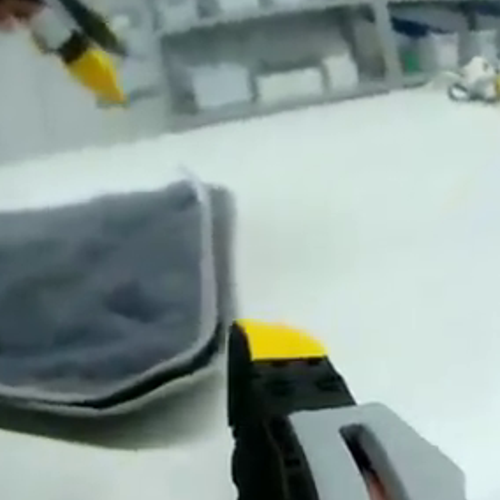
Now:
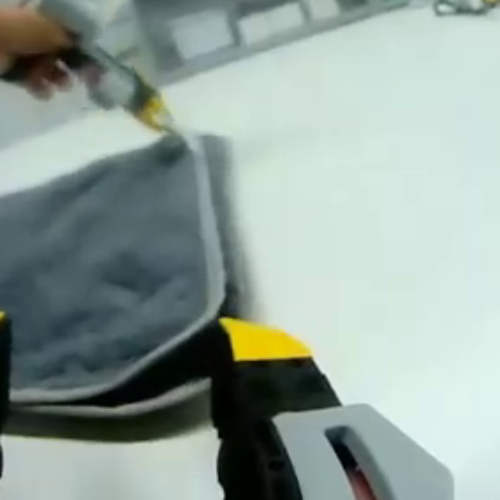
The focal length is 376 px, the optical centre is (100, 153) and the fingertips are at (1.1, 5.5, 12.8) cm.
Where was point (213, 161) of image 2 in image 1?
[217, 209]
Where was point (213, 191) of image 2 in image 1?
[213, 236]
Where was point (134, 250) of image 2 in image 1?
[134, 278]
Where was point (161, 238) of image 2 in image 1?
[160, 270]
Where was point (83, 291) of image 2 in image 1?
[82, 308]
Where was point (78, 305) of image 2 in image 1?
[77, 320]
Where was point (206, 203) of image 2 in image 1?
[206, 246]
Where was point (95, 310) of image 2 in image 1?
[94, 326]
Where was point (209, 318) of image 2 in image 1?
[200, 347]
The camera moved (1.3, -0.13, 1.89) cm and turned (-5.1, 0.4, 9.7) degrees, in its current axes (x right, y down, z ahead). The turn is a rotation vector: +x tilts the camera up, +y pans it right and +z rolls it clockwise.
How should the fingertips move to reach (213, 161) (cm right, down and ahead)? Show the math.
In image 1: (217, 209)
Lens distortion: small
With the camera's turn undone = (217, 209) rotated by (5.1, -0.4, -9.7) degrees = (218, 155)
Shift in y = 155 - 161 = -6 px, too small to triangulate
Depth by eye: about 30.7 cm
Right of the camera: about 9.6 cm
Down from the camera: about 0.7 cm
Offset = (right, down, depth) - fingertips = (9.6, 0.7, 30.7) - (1.1, 5.5, 12.8) = (8.5, -4.8, 17.9) cm
Is that point where the fingertips would close? no
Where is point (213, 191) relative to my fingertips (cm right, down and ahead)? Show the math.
In image 1: (213, 236)
Lens distortion: small
With the camera's turn undone = (213, 236) rotated by (5.1, -0.4, -9.7) degrees = (218, 182)
Shift in y = 182 - 191 = -9 px, too small to triangulate
Depth by eye: about 25.1 cm
Right of the camera: about 7.8 cm
Down from the camera: about 2.6 cm
Offset = (right, down, depth) - fingertips = (7.8, 2.6, 25.1) - (1.1, 5.5, 12.8) = (6.7, -2.9, 12.3) cm
Is that point where the fingertips would close? no
